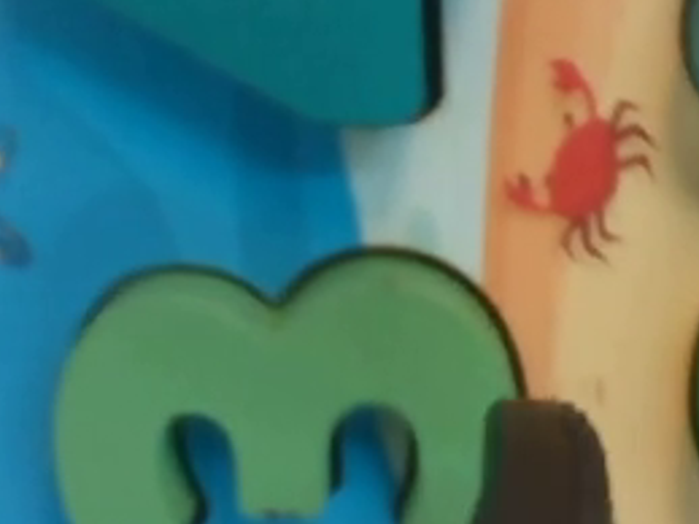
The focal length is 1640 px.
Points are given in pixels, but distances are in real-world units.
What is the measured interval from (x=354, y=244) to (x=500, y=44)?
0.020m

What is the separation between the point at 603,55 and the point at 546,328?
23mm

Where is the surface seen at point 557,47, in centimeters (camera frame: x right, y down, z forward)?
(1.7, -1.7, 13.1)

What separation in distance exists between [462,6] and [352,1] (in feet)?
0.036

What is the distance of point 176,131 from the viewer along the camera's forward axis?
0.134 meters

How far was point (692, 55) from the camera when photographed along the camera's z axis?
5.01 inches

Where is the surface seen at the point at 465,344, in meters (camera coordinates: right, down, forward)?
(0.009, 0.006, 0.129)

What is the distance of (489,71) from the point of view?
0.132m

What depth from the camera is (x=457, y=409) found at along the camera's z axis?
130 mm

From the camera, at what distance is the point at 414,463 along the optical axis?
135 millimetres

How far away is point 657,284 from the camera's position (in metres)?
0.135

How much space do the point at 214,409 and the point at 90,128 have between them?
0.083ft

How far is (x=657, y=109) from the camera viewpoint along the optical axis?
0.132 meters

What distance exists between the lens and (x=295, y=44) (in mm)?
125

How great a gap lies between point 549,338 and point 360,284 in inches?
0.70

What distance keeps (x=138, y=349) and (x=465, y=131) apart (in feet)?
0.103

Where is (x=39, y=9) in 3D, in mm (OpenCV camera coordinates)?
(-25, -21, 133)

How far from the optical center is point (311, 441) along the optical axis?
0.431ft
